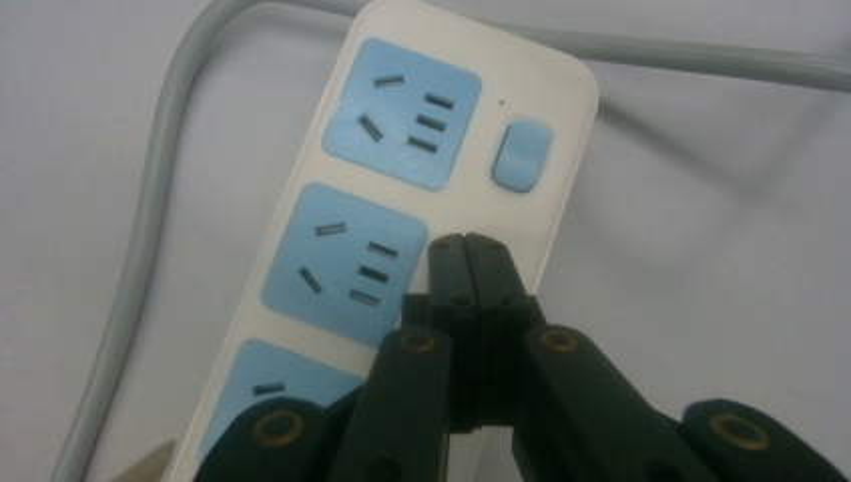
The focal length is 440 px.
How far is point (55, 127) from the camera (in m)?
0.14
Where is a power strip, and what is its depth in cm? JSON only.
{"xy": [444, 143], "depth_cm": 11.5}
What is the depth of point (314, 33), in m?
0.15
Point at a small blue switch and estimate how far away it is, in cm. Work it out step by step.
Pixel: (524, 147)
Edge pixels: (510, 190), (533, 121)
Apparent span = √((533 − 510)² + (190 − 121)²) = 73 px
Physical span ≈ 1.9 cm
Distance = focal length × physical span / apparent span = 440 × 1.9 / 73 = 11.5 cm
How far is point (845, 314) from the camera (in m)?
0.14
